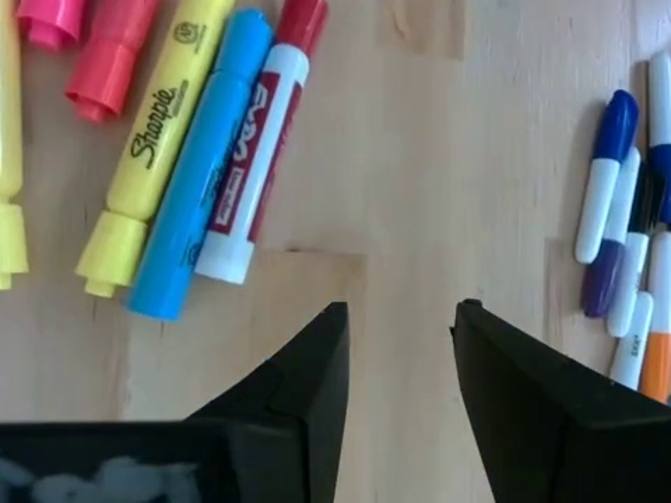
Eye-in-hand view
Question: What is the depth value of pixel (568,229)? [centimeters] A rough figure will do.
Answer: Estimated at 21 cm.

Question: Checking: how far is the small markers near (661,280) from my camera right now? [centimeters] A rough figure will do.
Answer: Maybe 21 cm.

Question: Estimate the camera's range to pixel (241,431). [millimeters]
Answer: 38 mm, roughly.

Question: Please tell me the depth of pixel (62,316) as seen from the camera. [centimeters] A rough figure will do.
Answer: It's 17 cm away.

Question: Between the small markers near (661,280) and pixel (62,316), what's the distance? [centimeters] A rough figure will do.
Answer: My estimate is 26 cm.

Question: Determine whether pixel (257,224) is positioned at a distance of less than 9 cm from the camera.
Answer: no

